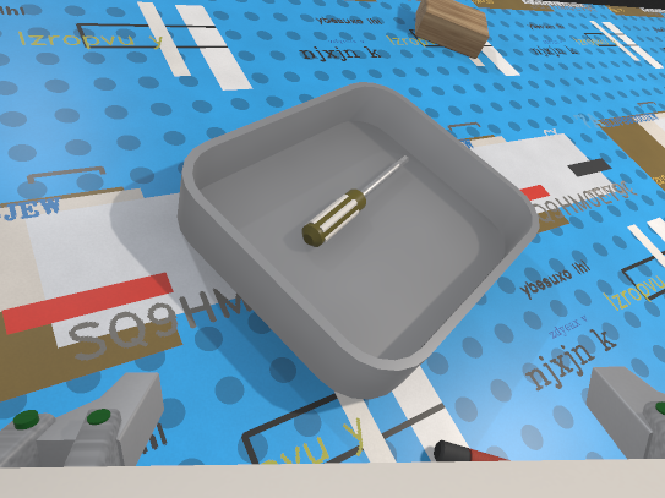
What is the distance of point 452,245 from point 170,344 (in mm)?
144

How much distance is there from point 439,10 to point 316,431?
32.8cm

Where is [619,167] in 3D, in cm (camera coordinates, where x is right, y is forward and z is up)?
(21.0, 36.2, 6.0)

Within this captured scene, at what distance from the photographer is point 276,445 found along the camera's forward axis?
0.559ft

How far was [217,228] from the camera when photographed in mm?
187

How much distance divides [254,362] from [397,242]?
0.308 feet

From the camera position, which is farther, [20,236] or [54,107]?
[54,107]

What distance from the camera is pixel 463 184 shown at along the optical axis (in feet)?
0.900

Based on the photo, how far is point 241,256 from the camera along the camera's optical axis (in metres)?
0.185

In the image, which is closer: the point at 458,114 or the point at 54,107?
the point at 54,107

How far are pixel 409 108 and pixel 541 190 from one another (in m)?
0.106

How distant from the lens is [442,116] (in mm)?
329

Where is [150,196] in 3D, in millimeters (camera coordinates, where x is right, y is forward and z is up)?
(-79, 217, 23)

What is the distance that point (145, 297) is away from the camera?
18.8 centimetres

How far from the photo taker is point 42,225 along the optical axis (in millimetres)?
193

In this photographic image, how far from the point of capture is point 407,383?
20.0 centimetres
